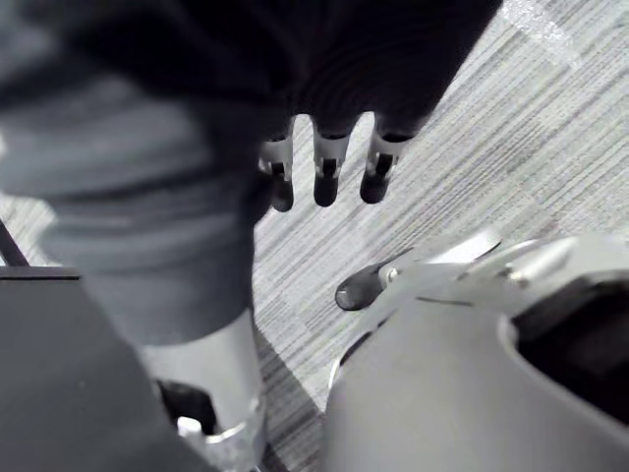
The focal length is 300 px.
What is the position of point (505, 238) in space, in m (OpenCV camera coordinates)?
(0.343, -0.014, 0.509)

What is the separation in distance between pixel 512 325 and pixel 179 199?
110mm

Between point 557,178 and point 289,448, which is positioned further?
point 289,448

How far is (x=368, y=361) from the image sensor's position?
12.3 cm

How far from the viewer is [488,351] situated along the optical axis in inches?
3.61

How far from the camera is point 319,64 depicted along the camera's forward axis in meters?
0.065

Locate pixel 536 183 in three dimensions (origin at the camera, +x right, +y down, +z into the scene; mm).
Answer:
(385, -105, 494)

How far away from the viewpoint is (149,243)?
0.164ft

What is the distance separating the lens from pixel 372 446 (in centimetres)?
8.7

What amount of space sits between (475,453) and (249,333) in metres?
0.060

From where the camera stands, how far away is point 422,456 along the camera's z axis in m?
0.075

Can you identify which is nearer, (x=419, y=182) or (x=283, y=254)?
(x=419, y=182)

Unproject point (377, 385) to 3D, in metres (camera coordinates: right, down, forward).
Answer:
(0.026, 0.050, 0.106)

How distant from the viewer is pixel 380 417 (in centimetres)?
9.4

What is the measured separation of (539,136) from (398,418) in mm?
588

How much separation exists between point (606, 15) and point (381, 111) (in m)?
0.681

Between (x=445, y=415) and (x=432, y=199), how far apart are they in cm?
51.8

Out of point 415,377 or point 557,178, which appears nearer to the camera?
point 415,377

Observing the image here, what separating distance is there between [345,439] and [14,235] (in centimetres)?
110.9

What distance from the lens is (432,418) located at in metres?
0.083

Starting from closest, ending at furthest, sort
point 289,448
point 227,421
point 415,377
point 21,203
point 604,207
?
point 227,421, point 415,377, point 604,207, point 289,448, point 21,203

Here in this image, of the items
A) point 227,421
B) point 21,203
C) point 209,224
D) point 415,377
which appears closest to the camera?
point 209,224

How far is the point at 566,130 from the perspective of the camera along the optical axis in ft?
1.573
